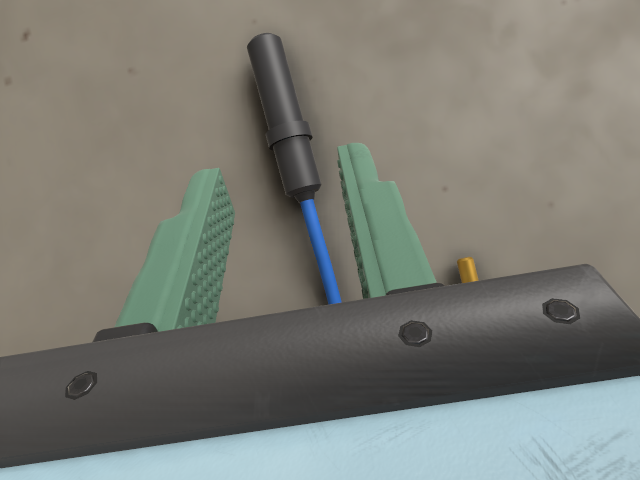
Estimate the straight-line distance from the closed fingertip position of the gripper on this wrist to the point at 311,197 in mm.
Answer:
60

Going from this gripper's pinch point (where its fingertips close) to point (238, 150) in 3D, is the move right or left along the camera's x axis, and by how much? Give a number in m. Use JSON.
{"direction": "left", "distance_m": 0.032}

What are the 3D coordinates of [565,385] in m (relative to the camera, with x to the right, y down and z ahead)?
(0.030, 0.018, 0.052)

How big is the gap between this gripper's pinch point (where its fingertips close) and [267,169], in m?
0.08

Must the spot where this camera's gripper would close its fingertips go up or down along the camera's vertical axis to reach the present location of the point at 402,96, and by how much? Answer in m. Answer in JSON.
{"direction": "up", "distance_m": 0.054}

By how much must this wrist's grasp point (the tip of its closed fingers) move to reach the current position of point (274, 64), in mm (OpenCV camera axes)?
(-9, -65, 55)

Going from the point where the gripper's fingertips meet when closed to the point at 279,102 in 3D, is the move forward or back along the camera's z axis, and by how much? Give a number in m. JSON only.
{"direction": "forward", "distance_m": 0.055}

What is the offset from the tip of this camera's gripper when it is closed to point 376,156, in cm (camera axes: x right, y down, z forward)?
(4.3, -2.3, 7.0)

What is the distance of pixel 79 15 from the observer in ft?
0.79

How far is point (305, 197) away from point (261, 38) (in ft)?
0.27

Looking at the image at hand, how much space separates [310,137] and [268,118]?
0.91 inches

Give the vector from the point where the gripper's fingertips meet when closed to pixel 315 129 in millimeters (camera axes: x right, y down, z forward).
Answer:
(11, -38, 73)

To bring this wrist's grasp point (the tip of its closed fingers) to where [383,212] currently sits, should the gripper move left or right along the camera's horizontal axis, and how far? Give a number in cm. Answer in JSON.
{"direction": "right", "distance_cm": 2.9}

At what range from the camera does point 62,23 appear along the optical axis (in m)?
0.24

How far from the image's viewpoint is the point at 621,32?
20.7 cm

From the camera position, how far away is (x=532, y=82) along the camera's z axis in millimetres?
212

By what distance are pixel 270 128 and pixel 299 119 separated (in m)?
0.01

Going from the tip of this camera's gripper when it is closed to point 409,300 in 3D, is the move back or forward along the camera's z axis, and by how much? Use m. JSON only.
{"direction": "back", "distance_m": 0.085}

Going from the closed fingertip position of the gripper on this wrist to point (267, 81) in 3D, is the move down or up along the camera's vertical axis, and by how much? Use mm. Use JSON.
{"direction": "up", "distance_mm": 57}

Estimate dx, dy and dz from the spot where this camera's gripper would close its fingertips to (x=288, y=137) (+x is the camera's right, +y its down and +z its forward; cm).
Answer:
(-0.2, -2.9, 5.3)
